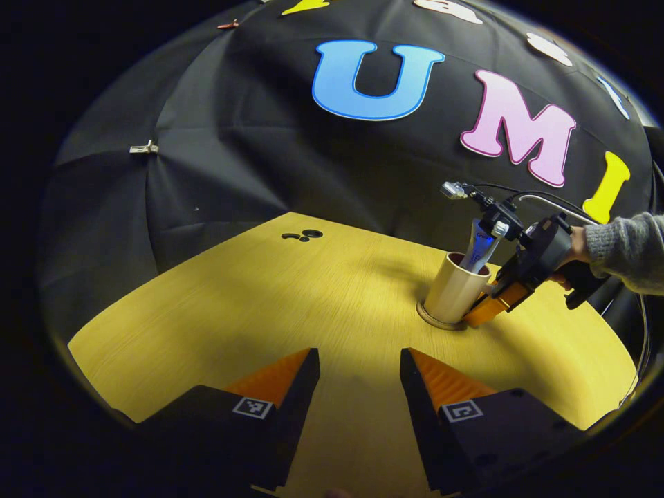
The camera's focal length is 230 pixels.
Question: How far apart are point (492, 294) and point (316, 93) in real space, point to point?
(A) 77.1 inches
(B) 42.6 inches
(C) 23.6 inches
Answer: C

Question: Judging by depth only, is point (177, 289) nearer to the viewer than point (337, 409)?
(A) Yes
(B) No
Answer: B

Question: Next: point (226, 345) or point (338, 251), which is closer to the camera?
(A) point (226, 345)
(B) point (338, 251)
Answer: A

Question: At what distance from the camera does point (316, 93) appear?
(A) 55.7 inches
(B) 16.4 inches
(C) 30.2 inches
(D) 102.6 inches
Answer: B

